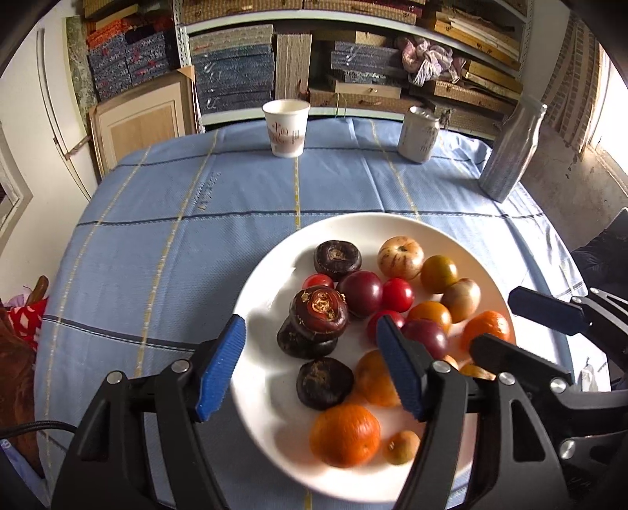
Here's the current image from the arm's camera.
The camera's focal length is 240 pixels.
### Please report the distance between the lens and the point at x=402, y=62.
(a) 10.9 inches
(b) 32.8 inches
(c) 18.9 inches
b

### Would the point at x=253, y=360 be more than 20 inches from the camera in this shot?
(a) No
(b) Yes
a

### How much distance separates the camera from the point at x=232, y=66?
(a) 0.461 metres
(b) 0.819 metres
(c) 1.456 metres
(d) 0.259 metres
b

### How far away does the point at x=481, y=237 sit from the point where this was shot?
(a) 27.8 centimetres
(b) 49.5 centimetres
a

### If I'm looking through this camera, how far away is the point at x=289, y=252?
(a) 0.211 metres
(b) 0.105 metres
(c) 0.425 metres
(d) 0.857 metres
a

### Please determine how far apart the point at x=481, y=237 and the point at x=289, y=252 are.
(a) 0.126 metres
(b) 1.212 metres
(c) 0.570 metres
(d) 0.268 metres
d

